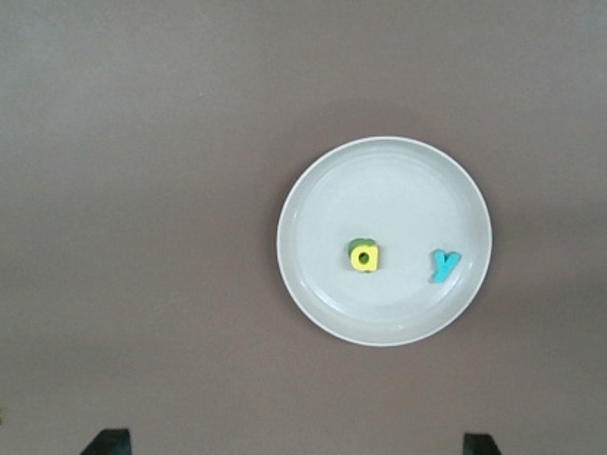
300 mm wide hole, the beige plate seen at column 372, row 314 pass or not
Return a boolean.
true

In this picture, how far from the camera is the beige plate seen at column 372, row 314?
roughly 55.2 cm

